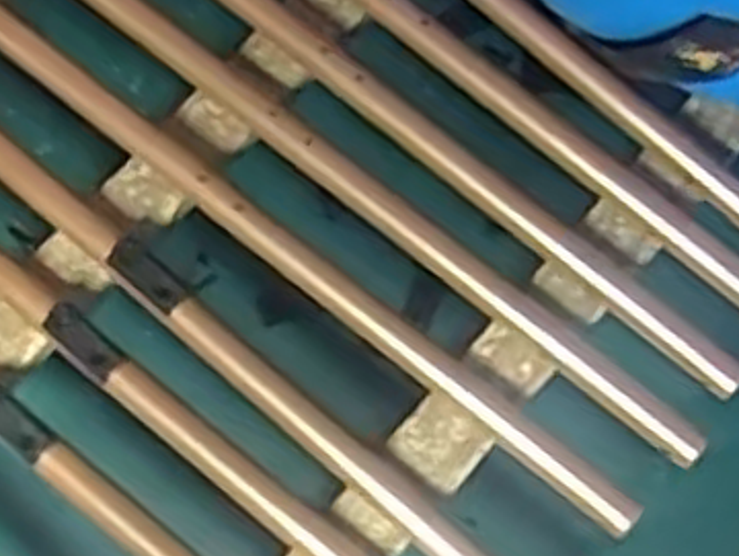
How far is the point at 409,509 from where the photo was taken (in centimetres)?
52.2

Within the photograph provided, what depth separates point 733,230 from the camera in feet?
1.804

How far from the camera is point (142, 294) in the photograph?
51.5 centimetres

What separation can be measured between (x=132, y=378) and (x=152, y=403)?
13 millimetres

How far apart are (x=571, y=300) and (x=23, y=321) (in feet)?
0.751

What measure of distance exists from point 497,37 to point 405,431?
0.211 metres

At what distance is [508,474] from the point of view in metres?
0.587

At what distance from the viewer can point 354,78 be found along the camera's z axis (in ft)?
1.791

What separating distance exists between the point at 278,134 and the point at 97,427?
149 mm

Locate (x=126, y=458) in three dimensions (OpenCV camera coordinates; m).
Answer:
(-0.107, 0.079, 0.570)

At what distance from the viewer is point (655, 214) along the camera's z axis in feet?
1.811

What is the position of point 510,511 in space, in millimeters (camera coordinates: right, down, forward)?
(62, 103, 582)

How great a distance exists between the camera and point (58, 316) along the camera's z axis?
1.679 ft

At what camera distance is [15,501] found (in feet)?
1.837

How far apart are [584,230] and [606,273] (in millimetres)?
21

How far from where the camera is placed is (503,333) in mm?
539

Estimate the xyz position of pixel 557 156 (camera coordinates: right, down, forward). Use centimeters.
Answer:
(8.2, -5.3, 56.3)
